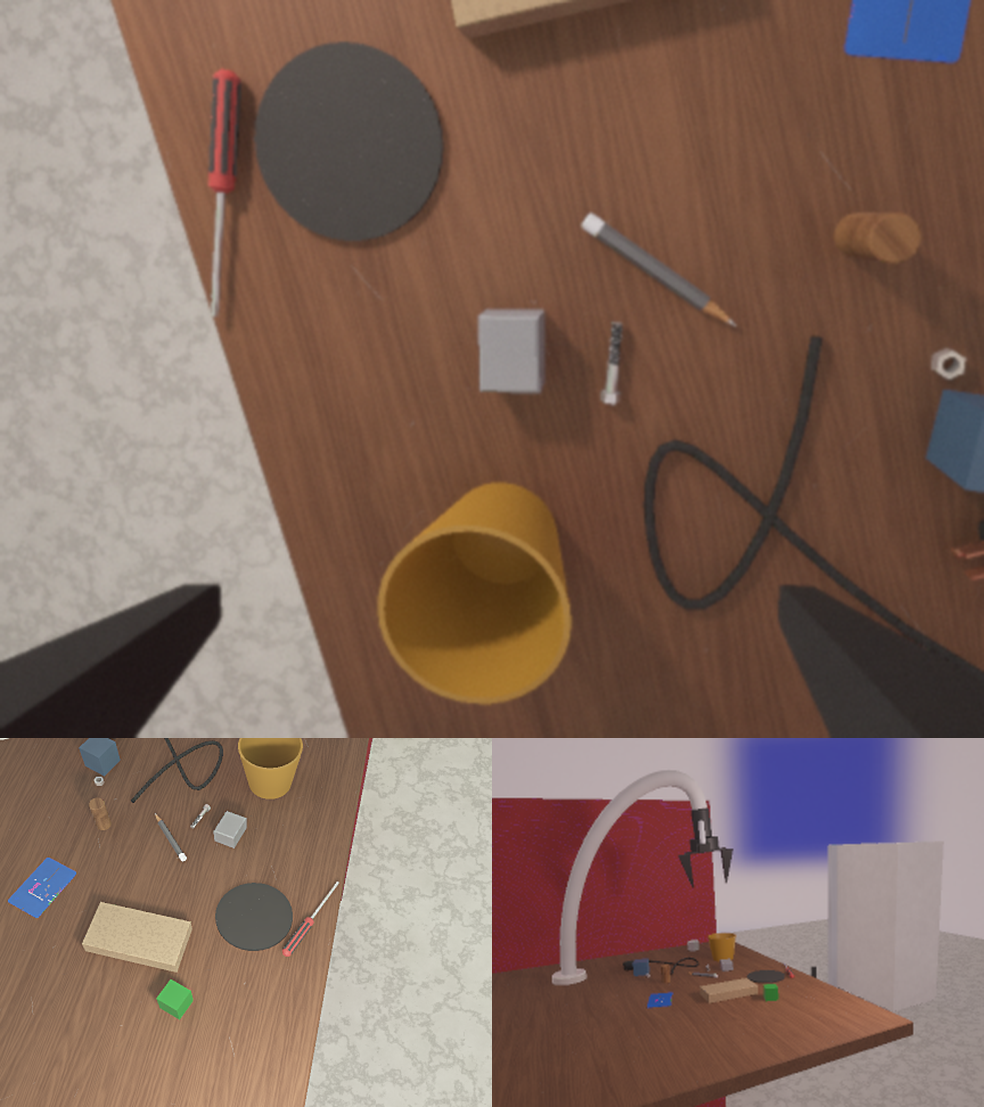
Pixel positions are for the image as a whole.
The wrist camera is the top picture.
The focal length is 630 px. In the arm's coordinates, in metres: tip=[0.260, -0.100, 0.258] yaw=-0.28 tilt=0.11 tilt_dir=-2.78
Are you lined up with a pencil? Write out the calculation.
Pencil: pixel (653, 267)
Going straight down, the gripper lands at: (584, 325)
Gap right in the image ≈ 0.037 m
Gap up in the image ≈ 0.033 m
Image right, in the arm's axes = (cos(yaw), sin(yaw)) = (cos(-0.28), sin(-0.28)) = (0.961, -0.276)
Image up, in the arm's axes = (-sin(yaw), cos(yaw)) = (0.276, 0.961)
Move = gap right × image right + gap up × image up = 0.037 × (0.961, -0.276) + 0.033 × (0.276, 0.961) = (0.045, 0.022) m
Target = tip + move = (0.260, -0.100) + (0.045, 0.022) = (0.305, -0.078) m
Length of the move = √(0.045² + 0.022²) = 0.050 m
Lined up (within 0.02 m)? 0.050 ≥ 0.02, so no
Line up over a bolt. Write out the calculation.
Bolt: pixel (612, 366)
Going straight down, the gripper lands at: (584, 325)
Gap right in the image ≈ 0.017 m
Gap up in the image ≈ -0.021 m
Image right, in the arm's axes = (cos(yaw), sin(yaw)) = (cos(-0.28), sin(-0.28)) = (0.961, -0.276)
Image up, in the arm's axes = (-sin(yaw), cos(yaw)) = (0.276, 0.961)
Move = gap right × image right + gap up × image up = 0.017 × (0.961, -0.276) + (-0.021) × (0.276, 0.961) = (0.011, -0.025) m
Target = tip + move = (0.260, -0.100) + (0.011, -0.025) = (0.271, -0.125) m
Length of the move = √(0.011² + (-0.025)²) = 0.027 m
Lined up already (within 0.02 m)? 0.027 ≥ 0.02, so no
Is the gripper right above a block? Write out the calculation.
Block: pixel (512, 351)
Going straight down, the gripper lands at: (584, 325)
Gap right in the image ≈ -0.035 m
Gap up in the image ≈ -0.010 m
Image right, in the arm's axes = (cos(yaw), sin(yaw)) = (cos(-0.28), sin(-0.28)) = (0.961, -0.276)
Image up, in the arm's axes = (-sin(yaw), cos(yaw)) = (0.276, 0.961)
Move = gap right × image right + gap up × image up = -0.035 × (0.961, -0.276) + (-0.010) × (0.276, 0.961) = (-0.036, 0.000) m
Target = tip + move = (0.260, -0.100) + (-0.036, 0.000) = (0.224, -0.100) m
Length of the move = √((-0.036)² + 0.000²) = 0.036 m
Lined up (within 0.02 m)? 0.036 ≥ 0.02, so no
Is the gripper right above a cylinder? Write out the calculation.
Cylinder: pixel (876, 236)
Going straight down, the gripper lands at: (584, 325)
Gap right in the image ≈ 0.132 m
Gap up in the image ≈ 0.050 m
Image right, in the arm's axes = (cos(yaw), sin(yaw)) = (cos(-0.28), sin(-0.28)) = (0.961, -0.276)
Image up, in the arm's axes = (-sin(yaw), cos(yaw)) = (0.276, 0.961)
Move = gap right × image right + gap up × image up = 0.132 × (0.961, -0.276) + 0.050 × (0.276, 0.961) = (0.141, 0.012) m
Target = tip + move = (0.260, -0.100) + (0.141, 0.012) = (0.401, -0.088) m
Length of the move = √(0.141² + 0.012²) = 0.142 m
Lined up (within 0.02 m)? 0.142 ≥ 0.02, so no
